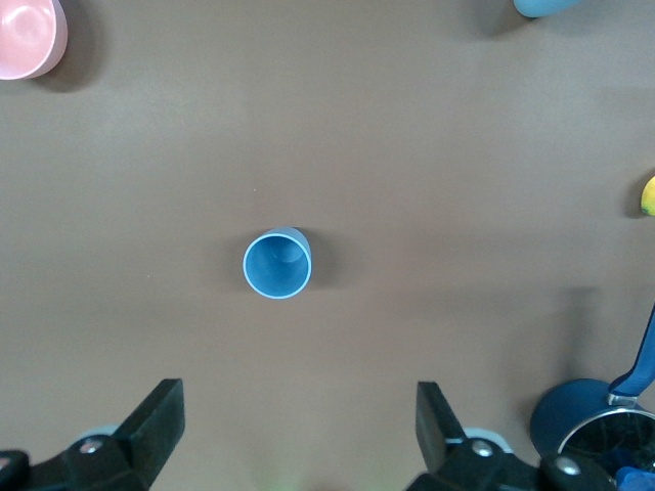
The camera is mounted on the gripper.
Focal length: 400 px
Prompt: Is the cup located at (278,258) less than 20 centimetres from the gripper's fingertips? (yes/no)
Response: no

